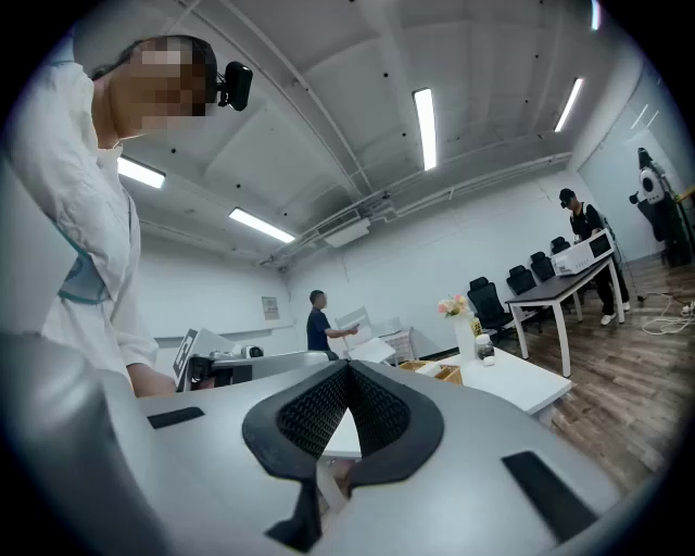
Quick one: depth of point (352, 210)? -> 277.8 centimetres
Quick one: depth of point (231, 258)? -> 298.3 centimetres
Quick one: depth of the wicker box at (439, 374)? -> 48.3 centimetres
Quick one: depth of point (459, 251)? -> 268.2 centimetres
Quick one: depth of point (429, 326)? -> 279.0 centimetres
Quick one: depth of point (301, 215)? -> 308.3 centimetres
